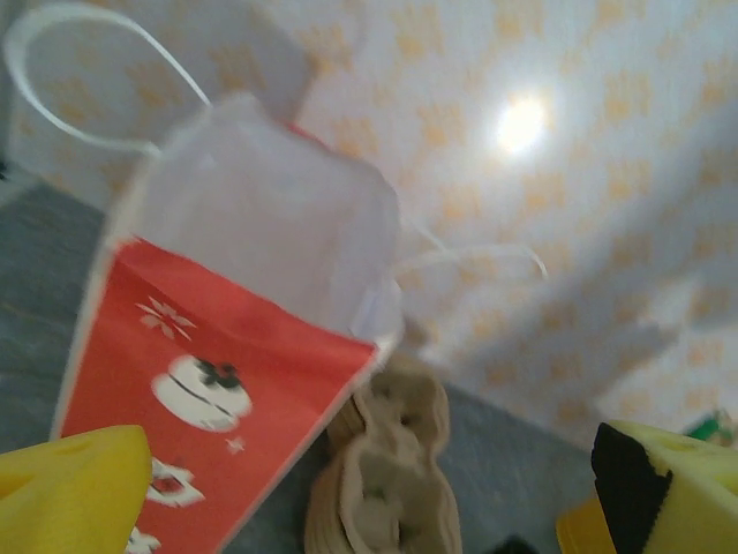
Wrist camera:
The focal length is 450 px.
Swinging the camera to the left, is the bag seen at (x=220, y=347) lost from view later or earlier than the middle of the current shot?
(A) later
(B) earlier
(A) later
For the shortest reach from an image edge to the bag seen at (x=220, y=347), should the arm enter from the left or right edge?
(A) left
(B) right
(A) left
